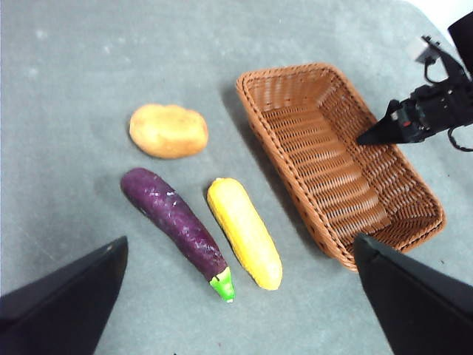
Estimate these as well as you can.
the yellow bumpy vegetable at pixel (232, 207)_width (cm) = 4
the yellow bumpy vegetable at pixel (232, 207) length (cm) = 14
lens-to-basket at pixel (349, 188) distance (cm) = 47
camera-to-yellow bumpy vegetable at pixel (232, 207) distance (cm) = 36
